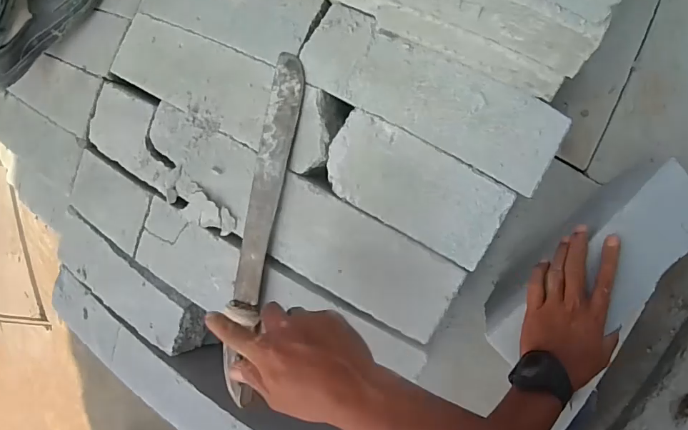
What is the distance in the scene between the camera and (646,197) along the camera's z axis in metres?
0.39

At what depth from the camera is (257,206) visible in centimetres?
50.7

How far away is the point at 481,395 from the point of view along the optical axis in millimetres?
619

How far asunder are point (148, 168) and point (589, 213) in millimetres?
636

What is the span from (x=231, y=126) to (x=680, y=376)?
0.91 m

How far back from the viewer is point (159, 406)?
0.59 m

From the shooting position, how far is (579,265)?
1.318ft

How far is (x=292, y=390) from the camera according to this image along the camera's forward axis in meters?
0.32

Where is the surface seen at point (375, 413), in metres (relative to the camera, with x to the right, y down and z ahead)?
(0.018, 0.139, 0.286)

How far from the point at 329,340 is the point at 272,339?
0.05 metres

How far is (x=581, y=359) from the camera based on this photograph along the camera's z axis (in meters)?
0.38

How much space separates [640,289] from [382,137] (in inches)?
13.05

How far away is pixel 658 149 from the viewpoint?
53.7 cm

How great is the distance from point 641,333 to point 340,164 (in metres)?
0.70

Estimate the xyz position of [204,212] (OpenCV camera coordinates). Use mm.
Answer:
(-177, -6, 538)

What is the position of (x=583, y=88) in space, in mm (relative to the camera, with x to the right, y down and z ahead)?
(352, -202, 575)

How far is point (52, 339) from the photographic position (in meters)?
1.23
